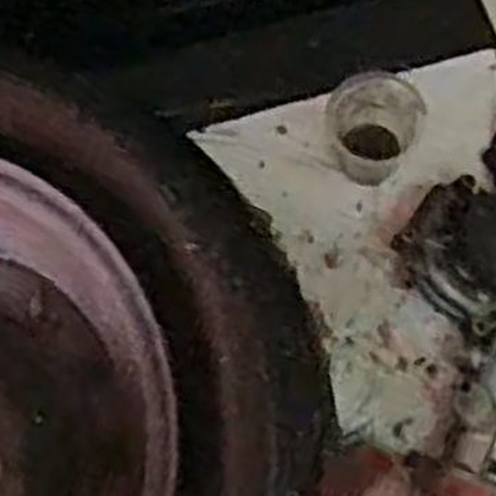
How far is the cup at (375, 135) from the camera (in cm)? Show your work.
Endpoints: (375, 70), (375, 186)
Actual size ≈ 8.7 cm
Apparent size = 186 - 70 = 116 px
Focal length ≈ 1090 px
Depth = focal length × actual size / apparent size = 1090 × 8.7 / 116 = 81.8 cm
